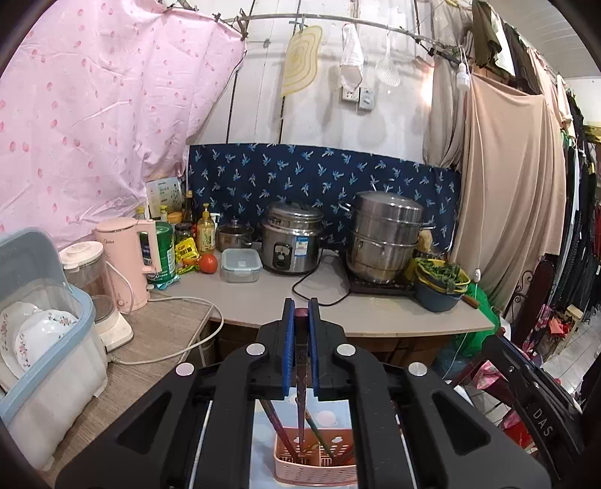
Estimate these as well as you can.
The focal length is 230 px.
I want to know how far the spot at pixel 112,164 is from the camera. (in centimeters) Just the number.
51

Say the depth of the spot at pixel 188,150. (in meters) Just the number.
1.02

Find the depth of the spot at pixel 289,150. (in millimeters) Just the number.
1022

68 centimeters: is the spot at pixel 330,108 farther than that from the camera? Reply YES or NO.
YES

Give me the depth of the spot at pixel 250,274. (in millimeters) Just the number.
815

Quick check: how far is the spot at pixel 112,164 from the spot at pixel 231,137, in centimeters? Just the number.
70

